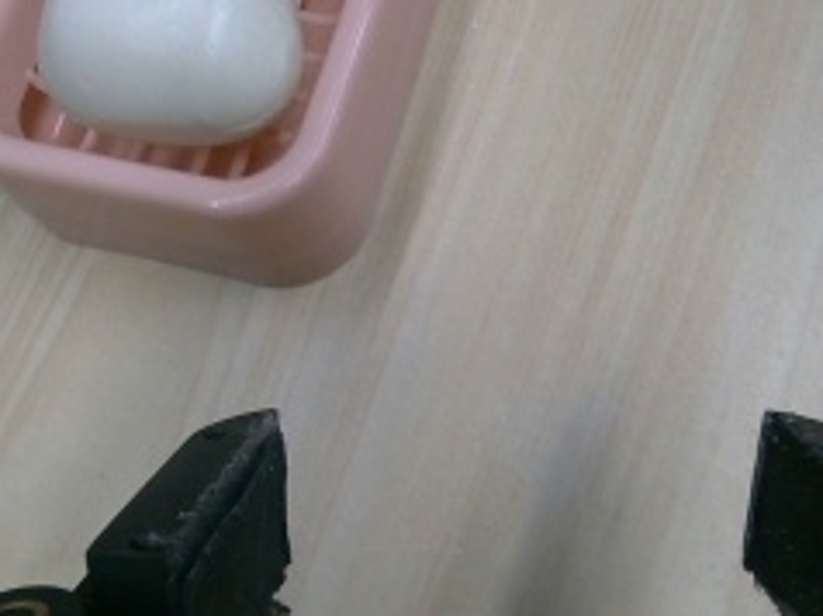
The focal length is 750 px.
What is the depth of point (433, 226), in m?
0.169
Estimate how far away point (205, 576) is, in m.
0.073
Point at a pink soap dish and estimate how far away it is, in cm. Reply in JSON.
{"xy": [250, 212], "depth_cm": 14.1}
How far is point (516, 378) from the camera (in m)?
0.161
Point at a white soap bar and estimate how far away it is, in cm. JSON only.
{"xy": [164, 70], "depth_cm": 13.4}
